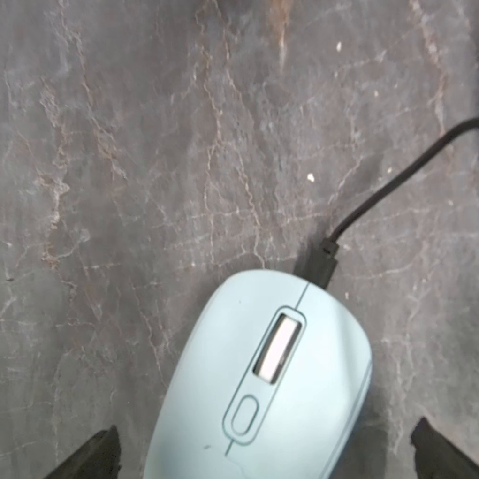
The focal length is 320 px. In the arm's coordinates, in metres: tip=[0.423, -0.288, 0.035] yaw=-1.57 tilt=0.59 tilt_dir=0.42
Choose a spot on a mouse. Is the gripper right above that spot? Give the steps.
Mouse: pixel (258, 389)
Where the gripper would land: (265, 442)
Offset right in the picture: about -0.001 m
Offset up in the picture: about 0.016 m
Picture right, in the arm's axes = (cos(yaw), sin(yaw)) = (cos(-1.57), sin(-1.57)) = (0.001, -1.000)
Picture up, in the arm's axes = (-sin(yaw), cos(yaw)) = (1.000, 0.001)
Move = offset right * picture right + offset up * picture up = -0.001 * (0.001, -1.000) + 0.016 * (1.000, 0.001) = (0.016, 0.001) m
New position = tip + move = (0.423, -0.288) + (0.016, 0.001) = (0.439, -0.287) m
Length of the move = sqrt(0.016^2 + 0.001^2) = 0.016 m
Lined up (within 0.02 m)? 0.016 < 0.02, so yes
